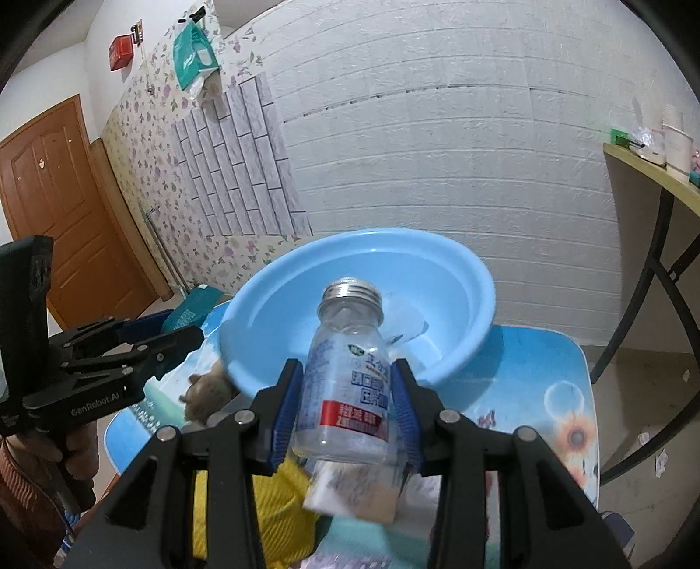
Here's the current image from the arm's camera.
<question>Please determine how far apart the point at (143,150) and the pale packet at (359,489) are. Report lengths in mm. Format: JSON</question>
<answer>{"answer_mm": 1684}</answer>
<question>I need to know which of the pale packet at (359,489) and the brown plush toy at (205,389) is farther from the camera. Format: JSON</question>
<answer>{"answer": "brown plush toy"}</answer>
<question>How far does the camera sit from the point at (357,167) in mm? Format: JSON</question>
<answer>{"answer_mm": 689}</answer>
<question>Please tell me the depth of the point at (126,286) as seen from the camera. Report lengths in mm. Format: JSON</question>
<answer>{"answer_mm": 1623}</answer>
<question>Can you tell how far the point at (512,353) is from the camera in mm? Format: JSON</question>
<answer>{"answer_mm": 249}</answer>
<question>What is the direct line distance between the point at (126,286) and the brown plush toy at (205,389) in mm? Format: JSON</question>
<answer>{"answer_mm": 2139}</answer>
